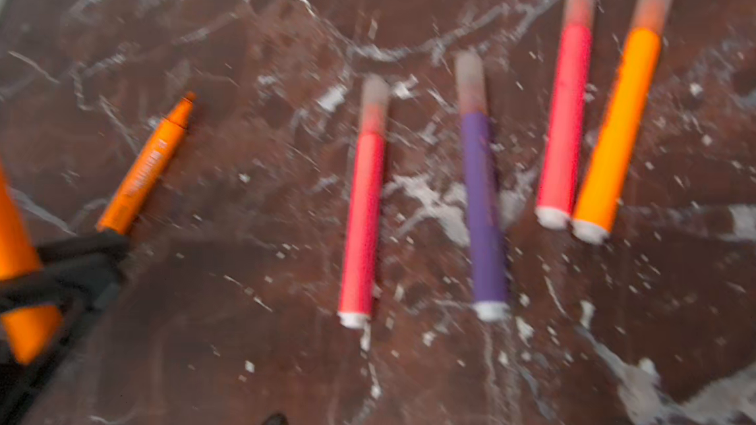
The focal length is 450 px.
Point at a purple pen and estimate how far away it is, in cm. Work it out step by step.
Position in the image: (470, 84)
Edges: (471, 51), (492, 320)
Size in pixels = √((492 − 471)² + (320 − 51)²) = 270 px
Actual size ≈ 13.6 cm
Distance from the camera = focal length × actual size / size in pixels = 450 × 13.6 / 270 = 22.7 cm
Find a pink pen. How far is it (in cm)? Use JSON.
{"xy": [558, 176], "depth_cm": 20.4}
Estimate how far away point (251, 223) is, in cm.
28.3
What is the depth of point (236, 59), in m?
0.346
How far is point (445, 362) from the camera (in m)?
0.208
